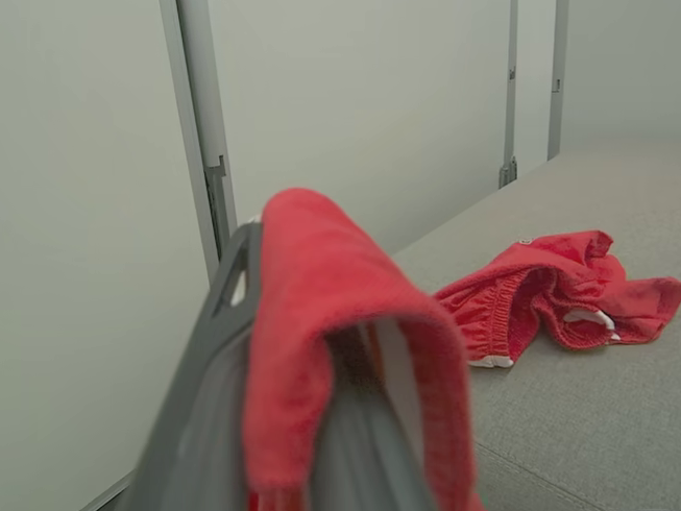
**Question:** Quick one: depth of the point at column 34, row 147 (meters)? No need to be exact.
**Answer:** 0.55 m.

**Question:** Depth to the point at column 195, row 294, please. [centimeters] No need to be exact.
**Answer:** 79 cm.

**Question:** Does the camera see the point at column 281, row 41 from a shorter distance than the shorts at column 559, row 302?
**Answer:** No.

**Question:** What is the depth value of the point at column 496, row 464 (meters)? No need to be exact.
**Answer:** 0.44 m.

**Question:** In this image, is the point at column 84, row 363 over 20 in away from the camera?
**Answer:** Yes.

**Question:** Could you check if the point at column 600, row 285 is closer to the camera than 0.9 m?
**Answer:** Yes.

